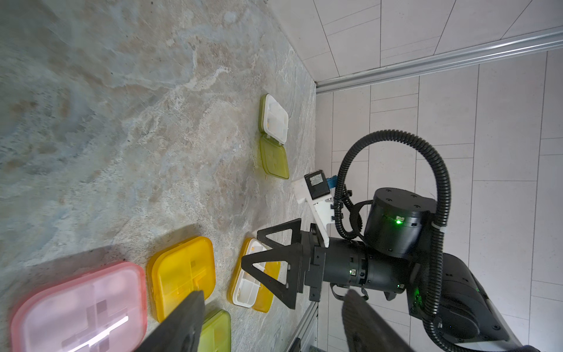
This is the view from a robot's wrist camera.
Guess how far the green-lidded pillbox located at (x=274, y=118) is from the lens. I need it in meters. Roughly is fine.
~0.37 metres
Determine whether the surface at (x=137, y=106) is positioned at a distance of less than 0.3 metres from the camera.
yep
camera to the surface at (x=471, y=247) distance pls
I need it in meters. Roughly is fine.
~0.54 metres
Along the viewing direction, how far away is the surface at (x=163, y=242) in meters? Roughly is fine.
~0.20 metres
